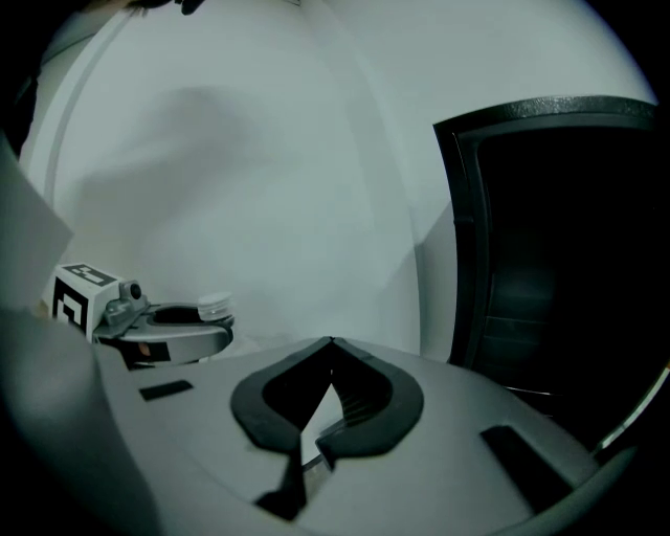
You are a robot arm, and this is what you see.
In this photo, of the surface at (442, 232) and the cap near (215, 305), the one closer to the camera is the cap near (215, 305).
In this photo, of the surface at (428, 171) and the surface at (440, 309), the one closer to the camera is the surface at (428, 171).
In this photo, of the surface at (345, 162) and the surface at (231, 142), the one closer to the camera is the surface at (231, 142).
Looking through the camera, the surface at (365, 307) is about fifty-six centimetres away.
